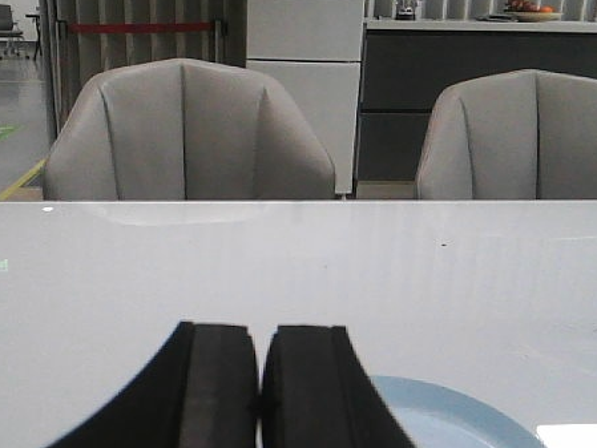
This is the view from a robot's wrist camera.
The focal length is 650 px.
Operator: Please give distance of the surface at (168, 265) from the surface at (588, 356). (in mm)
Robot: 404
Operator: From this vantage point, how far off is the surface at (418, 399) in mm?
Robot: 463
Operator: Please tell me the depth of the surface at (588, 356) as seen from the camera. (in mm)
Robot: 538
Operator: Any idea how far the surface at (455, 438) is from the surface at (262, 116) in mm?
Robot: 819
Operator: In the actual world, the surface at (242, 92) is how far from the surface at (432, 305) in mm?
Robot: 676
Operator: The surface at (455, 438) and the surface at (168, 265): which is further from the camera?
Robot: surface at (168, 265)
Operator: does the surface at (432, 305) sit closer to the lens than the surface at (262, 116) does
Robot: yes
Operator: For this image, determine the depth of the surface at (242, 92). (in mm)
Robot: 1173
